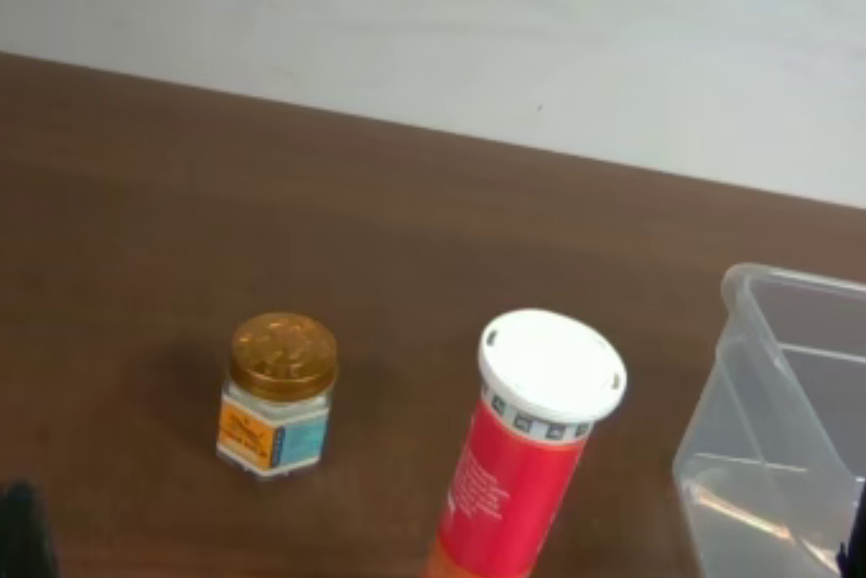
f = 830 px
Q1. Tell me the distance from the viewpoint to the small gold-lidded jar @ 283,345. Measure in centimetres.
A1. 30.0

Q2. Give the lateral move that would center the gripper on the small gold-lidded jar @ 283,345. Measure in centimetres. Count right as positive.
A2. -6.3

Q3. How much reach is still needed along the approach axis to get level with the white cap @ 548,365? Measure in centimetres.
A3. 7.9

Q4. What lateral offset do the fingertips have to make up to be aligned with the white cap @ 548,365? Measure in centimetres. Positive means right.
A4. 2.1

